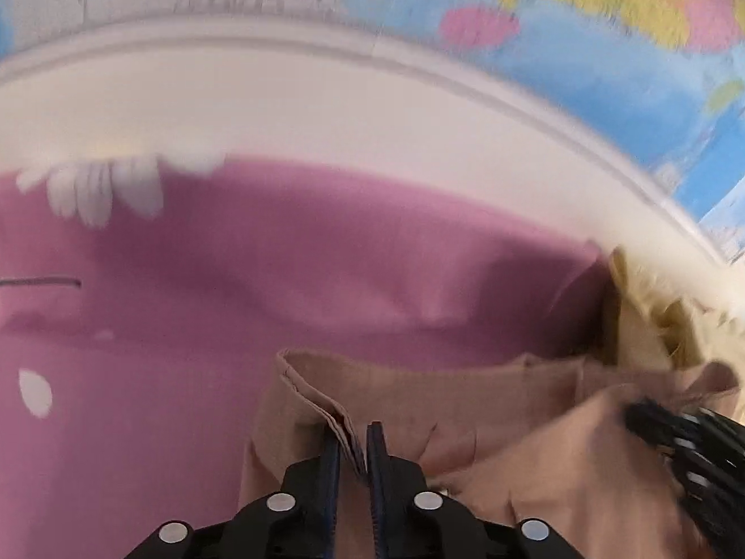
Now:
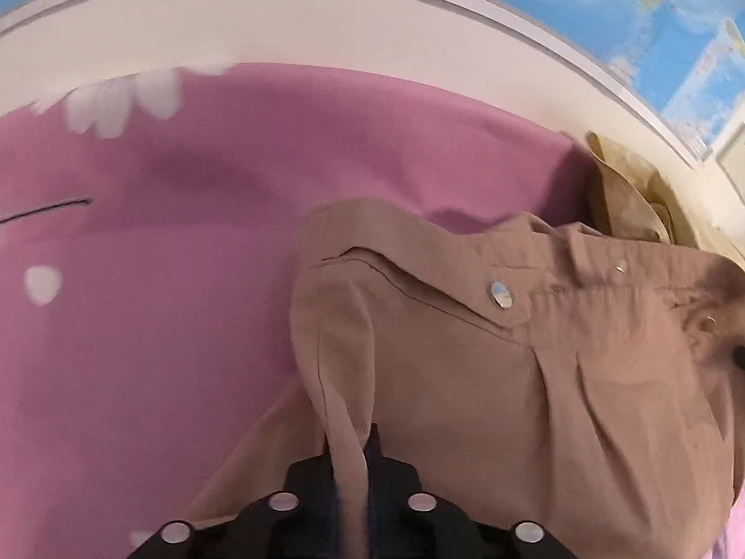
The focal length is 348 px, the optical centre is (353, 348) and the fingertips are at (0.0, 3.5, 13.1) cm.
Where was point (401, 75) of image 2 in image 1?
[415, 177]
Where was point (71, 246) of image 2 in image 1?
[61, 358]
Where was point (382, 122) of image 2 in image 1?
[385, 236]
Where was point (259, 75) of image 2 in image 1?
[250, 179]
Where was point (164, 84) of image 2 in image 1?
[146, 182]
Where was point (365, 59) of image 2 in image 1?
[375, 157]
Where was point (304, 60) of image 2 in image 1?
[304, 156]
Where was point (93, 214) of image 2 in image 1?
[84, 302]
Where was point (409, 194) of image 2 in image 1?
[408, 310]
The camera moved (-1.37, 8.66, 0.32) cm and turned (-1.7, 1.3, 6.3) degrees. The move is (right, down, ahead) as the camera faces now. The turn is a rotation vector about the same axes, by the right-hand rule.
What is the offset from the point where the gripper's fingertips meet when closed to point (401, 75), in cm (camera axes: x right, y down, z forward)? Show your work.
Same point in image 1: (415, 177)
Lens distortion: too large to triangulate
Depth by eye ≈ 21.1 cm
Right of the camera ≈ 3.8 cm
Down from the camera ≈ -21.7 cm
Offset = (right, down, depth) - fingertips = (3.8, -21.7, 21.1) - (0.0, 3.5, 13.1) = (3.8, -25.2, 8.0) cm
Between the fingers? no
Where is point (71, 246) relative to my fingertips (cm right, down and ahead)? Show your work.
Same point in image 1: (61, 358)
Lens distortion: too large to triangulate
Depth by eye ≈ 16.0 cm
Right of the camera ≈ -17.9 cm
Down from the camera ≈ -6.5 cm
Offset = (right, down, depth) - fingertips = (-17.9, -6.5, 16.0) - (0.0, 3.5, 13.1) = (-17.9, -10.0, 2.9) cm
Between the fingers? no
